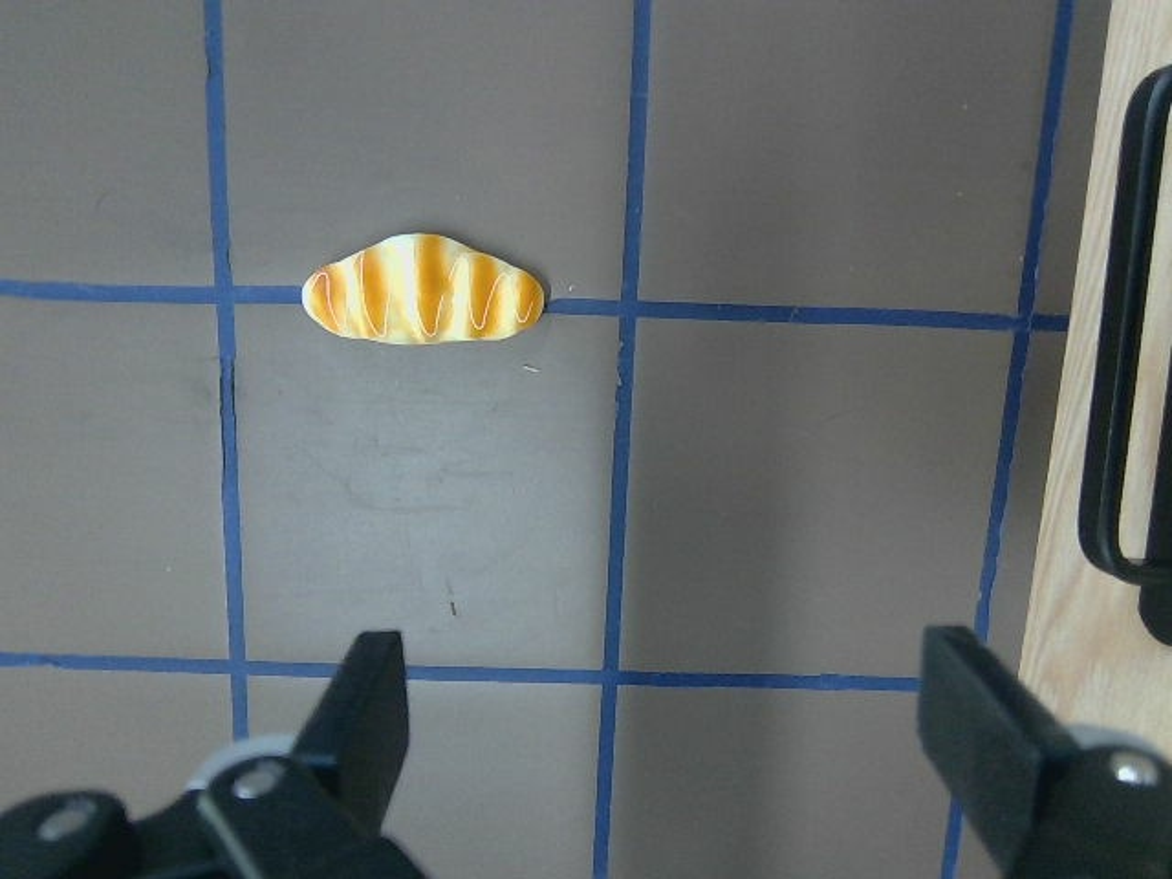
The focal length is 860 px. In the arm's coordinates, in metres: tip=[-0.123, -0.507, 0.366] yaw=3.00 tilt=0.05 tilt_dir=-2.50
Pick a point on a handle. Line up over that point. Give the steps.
Handle: pixel (1145, 127)
Spot straight below the gripper: (611, 397)
Error right in the image ≈ 0.186 m
Error up in the image ≈ 0.119 m
Image right, in the arm's axes = (cos(yaw), sin(yaw)) = (cos(3.00), sin(3.00)) = (-0.990, 0.141)
Image up, in the arm's axes = (-sin(yaw), cos(yaw)) = (-0.141, -0.990)
Move = error right * image right + error up * image up = 0.186 * (-0.990, 0.141) + 0.119 * (-0.141, -0.990) = (-0.201, -0.092) m
New position = tip + move = (-0.123, -0.507) + (-0.201, -0.092) = (-0.324, -0.599) m
Distance to move = sqrt((-0.201)^2 + (-0.092)^2) = 0.221 m
Already lined up (within 0.02 m)? 0.221 >= 0.02, so no
